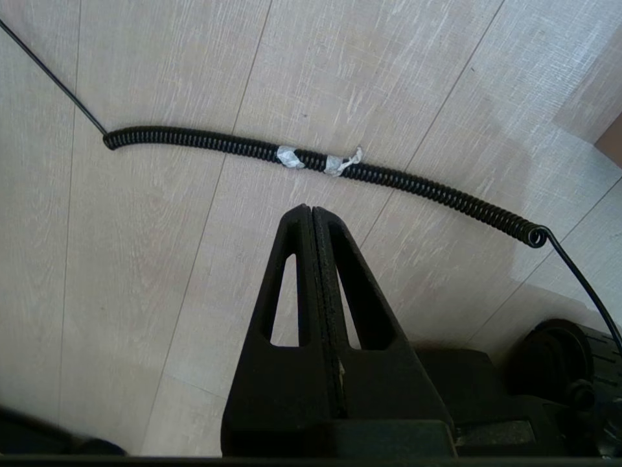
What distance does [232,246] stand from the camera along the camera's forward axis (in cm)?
62.1

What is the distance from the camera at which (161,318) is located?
720mm

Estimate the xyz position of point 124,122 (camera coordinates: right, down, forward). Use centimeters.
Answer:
(-24.8, -14.8, 54.3)

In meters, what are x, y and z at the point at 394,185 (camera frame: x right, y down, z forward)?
(0.097, -0.057, 0.509)

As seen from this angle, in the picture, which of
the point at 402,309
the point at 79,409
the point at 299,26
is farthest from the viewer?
the point at 79,409

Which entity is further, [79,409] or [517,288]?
[79,409]

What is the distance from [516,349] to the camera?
25.23 inches

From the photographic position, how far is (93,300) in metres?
0.72

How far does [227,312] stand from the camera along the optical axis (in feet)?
2.26

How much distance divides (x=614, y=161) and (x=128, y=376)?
0.85m

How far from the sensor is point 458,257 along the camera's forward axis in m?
0.58

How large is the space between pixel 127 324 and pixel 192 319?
135 mm

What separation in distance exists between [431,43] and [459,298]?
0.34 m

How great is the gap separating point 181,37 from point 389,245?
36.7 cm

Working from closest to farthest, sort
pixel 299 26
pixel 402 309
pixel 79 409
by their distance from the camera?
1. pixel 299 26
2. pixel 402 309
3. pixel 79 409

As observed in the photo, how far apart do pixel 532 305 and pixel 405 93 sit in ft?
1.12

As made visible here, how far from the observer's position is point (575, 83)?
0.46m

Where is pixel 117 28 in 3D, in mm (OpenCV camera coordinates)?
(-230, -243, 484)

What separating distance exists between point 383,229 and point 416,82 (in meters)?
0.19

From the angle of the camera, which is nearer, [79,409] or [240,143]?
[240,143]

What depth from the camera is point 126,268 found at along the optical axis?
2.202ft

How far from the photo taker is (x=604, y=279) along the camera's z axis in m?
0.57

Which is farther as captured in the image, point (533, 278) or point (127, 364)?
point (127, 364)
